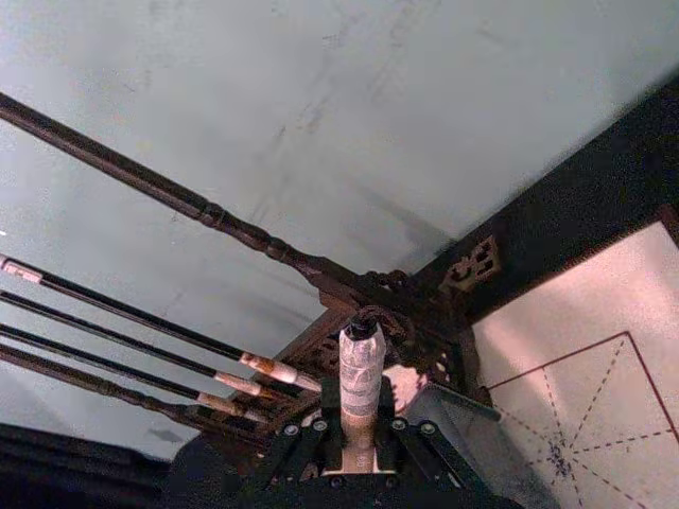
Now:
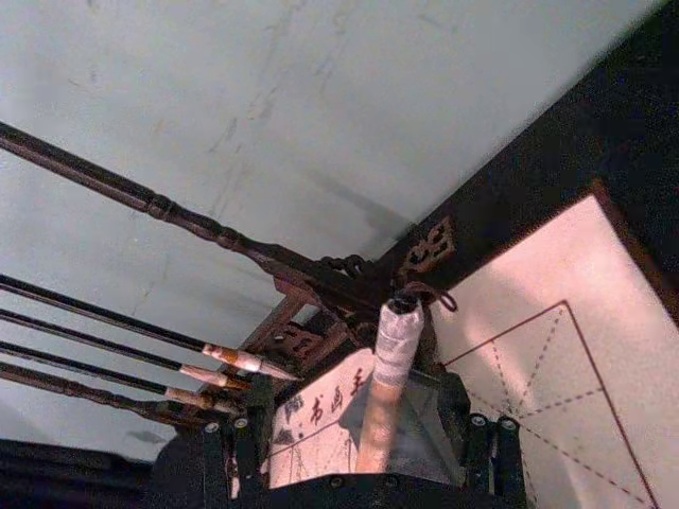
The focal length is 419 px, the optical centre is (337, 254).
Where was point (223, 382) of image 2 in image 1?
[257, 391]
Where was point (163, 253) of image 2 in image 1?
[200, 257]
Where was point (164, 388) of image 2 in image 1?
[197, 393]
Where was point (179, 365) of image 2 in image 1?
[215, 372]
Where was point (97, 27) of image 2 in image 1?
[156, 33]
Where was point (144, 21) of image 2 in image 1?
[203, 29]
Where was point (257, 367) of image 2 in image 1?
[293, 378]
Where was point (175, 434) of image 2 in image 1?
[196, 435]
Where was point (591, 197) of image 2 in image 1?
[658, 224]
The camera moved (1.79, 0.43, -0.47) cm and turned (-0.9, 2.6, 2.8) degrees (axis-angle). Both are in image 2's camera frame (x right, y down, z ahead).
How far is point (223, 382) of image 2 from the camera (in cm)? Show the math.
Same point in image 1: (257, 391)
Lens distortion: small
With the camera's turn undone = (257, 391) rotated by (0.9, -2.6, -2.8) degrees = (244, 389)
Parallax in x = 244 - 223 = 21 px
Pixels from centre = 244 - 337 = -93 px
Depth = (focal length * move right - pixels from centre * move ahead) / parallax = (419 * 1.79 - (-93) * (-0.47)) / 21 = (750.01 - 43.71) / 21 = 706.3 / 21 = 33.6 cm
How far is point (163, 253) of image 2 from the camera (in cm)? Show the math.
Same point in image 1: (200, 257)
Lens distortion: small
With the camera's turn undone = (200, 257) rotated by (0.9, -2.6, -2.8) degrees = (179, 258)
Parallax in x = 179 - 163 = 16 px
Pixels from centre = 179 - 337 = -158 px
Depth = (focal length * move right - pixels from centre * move ahead) / parallax = (419 * 1.79 - (-158) * (-0.47)) / 16 = (750.01 - 74.26) / 16 = 675.75 / 16 = 42.2 cm
